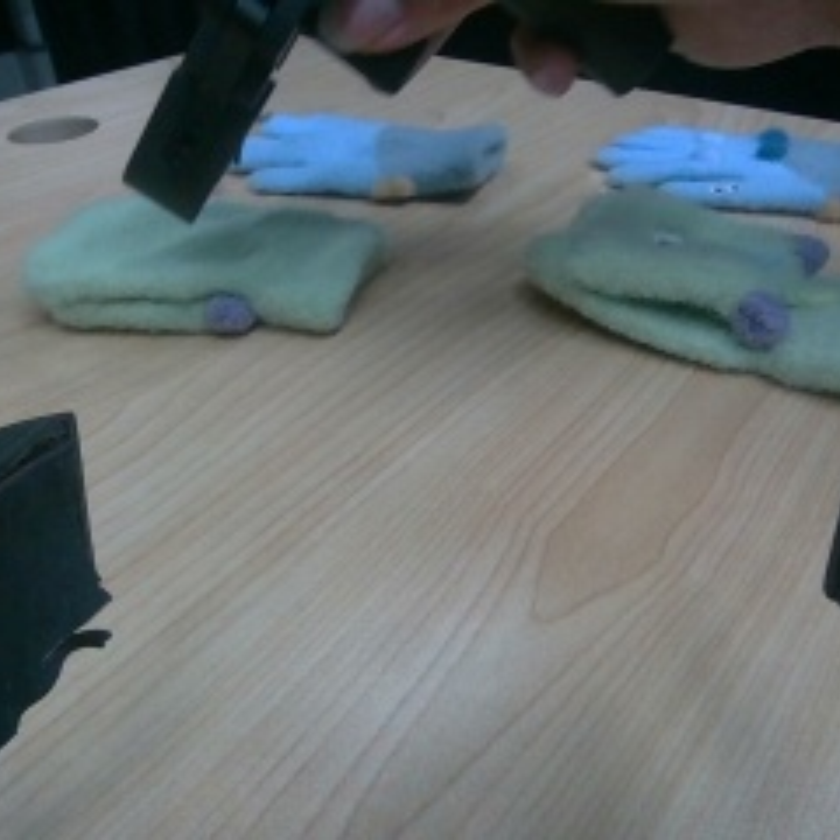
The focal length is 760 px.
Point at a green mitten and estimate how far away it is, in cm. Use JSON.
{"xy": [134, 271], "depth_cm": 24.1}
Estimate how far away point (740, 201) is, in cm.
30.5
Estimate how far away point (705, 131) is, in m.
0.360
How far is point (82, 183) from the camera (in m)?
0.362
